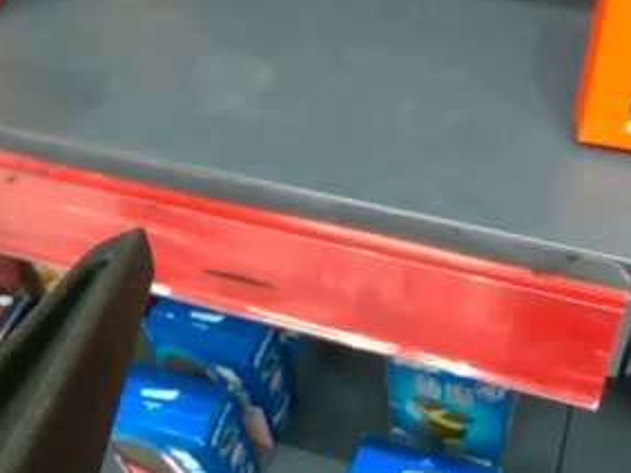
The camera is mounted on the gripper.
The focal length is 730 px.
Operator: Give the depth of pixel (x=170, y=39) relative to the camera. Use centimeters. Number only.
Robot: 32.7
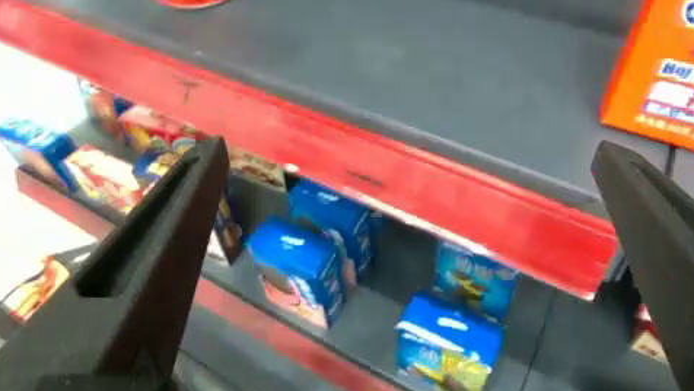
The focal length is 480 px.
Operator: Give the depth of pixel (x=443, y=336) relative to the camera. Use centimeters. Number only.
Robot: 50.0
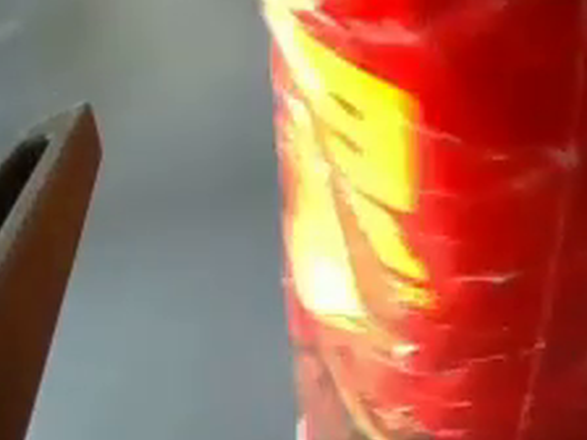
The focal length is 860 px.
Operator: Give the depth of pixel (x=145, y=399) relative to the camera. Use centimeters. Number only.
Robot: 23.0
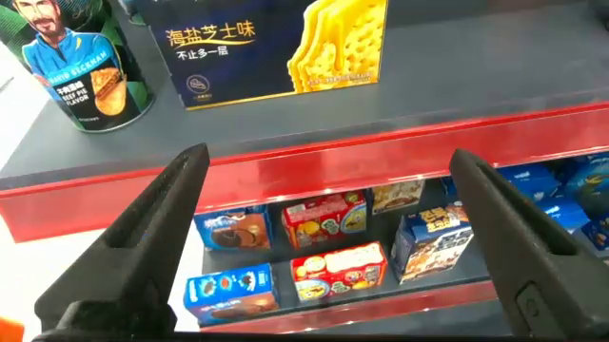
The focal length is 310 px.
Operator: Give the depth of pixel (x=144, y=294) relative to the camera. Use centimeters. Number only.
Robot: 7.6
